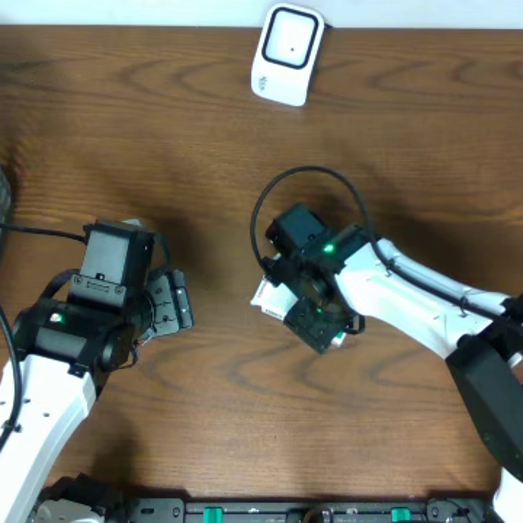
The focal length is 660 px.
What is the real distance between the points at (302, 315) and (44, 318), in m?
0.367
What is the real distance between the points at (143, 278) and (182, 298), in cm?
11.5
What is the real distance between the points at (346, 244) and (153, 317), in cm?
21.9
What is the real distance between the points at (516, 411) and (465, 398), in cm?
4.0
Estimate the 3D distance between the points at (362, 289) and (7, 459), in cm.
32.5
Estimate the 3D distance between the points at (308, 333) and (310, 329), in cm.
0.6
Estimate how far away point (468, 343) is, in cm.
48.4
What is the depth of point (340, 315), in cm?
77.6
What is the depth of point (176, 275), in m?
0.731
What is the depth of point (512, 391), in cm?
47.2
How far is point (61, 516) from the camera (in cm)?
64.7
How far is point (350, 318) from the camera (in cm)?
82.7
